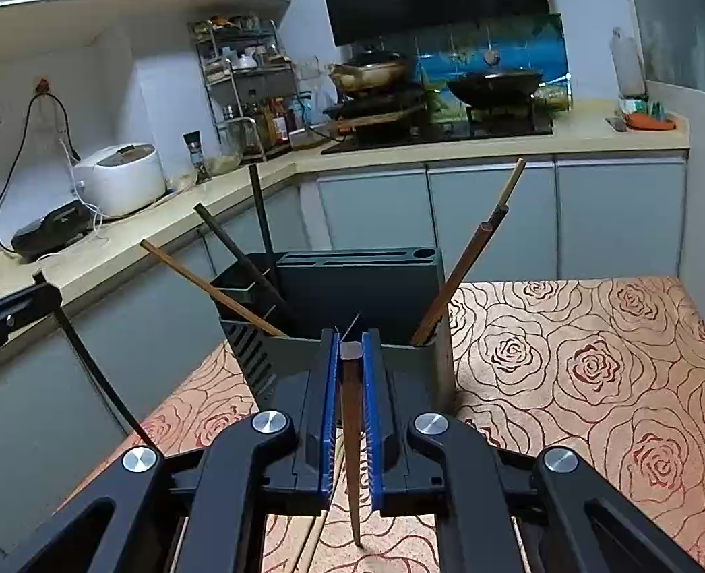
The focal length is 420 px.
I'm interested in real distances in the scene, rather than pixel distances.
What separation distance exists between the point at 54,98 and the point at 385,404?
159.6 centimetres

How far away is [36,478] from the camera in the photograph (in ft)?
1.886

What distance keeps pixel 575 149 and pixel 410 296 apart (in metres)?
0.847

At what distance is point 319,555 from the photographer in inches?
10.91

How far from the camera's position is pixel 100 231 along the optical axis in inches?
40.81

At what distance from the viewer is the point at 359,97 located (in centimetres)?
131.2

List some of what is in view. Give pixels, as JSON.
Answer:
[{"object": "brown chopstick", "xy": [350, 466]}]

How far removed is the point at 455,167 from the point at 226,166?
0.809 meters

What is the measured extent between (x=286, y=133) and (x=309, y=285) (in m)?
1.346

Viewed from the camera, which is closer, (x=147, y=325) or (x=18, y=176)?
(x=147, y=325)

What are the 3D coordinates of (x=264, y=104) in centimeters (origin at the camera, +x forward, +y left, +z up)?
(151.3, 35.2, 71.6)

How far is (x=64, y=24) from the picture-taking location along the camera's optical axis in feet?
2.784

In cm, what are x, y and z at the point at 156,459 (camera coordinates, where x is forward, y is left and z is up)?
(6.4, 3.4, -3.2)

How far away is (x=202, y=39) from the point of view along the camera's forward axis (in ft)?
4.182

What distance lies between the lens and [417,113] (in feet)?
4.476

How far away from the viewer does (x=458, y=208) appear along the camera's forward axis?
1139 mm

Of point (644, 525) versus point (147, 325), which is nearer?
point (644, 525)
